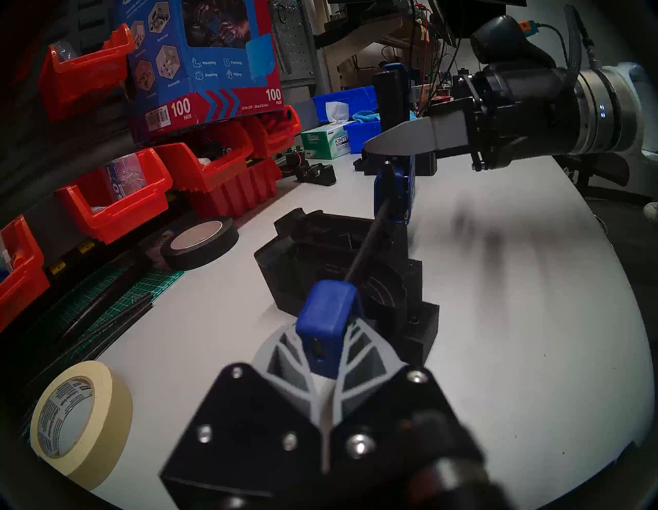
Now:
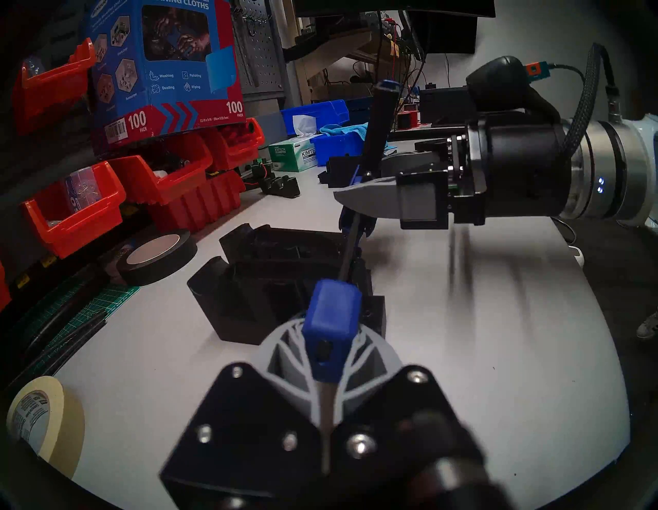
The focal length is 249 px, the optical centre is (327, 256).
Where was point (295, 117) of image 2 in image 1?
[328, 104]
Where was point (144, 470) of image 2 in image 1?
hidden
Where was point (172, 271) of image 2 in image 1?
[214, 258]
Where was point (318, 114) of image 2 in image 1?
[350, 100]
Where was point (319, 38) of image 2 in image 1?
[351, 24]
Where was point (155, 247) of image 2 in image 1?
[198, 234]
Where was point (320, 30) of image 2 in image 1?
[352, 16]
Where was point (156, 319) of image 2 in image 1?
[205, 302]
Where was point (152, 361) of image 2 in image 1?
[205, 342]
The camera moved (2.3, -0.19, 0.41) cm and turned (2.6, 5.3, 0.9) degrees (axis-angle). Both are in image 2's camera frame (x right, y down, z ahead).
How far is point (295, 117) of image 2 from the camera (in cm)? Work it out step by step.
Same point in image 1: (328, 104)
Lens distortion: too large to triangulate
Depth ≈ 65.8 cm
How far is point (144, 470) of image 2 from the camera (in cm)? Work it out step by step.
Same point in image 1: hidden, so can't triangulate
Depth ≈ 11.0 cm
